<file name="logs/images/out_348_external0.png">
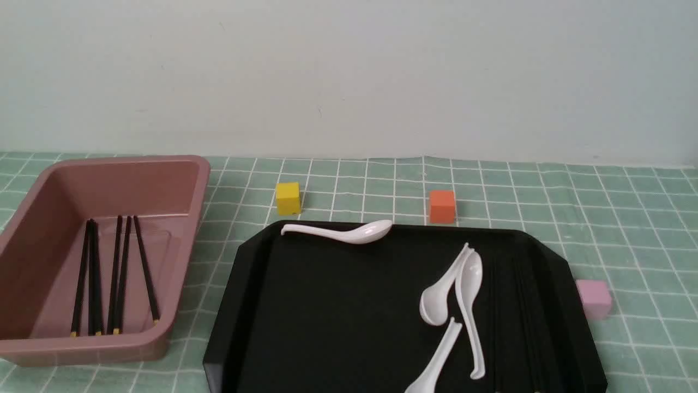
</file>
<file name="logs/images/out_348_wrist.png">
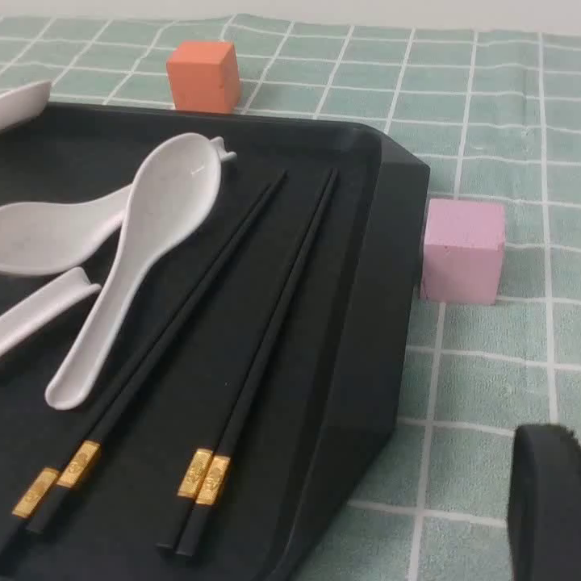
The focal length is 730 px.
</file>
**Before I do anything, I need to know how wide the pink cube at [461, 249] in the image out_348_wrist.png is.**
0.034 meters

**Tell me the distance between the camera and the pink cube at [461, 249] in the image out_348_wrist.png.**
0.317 meters

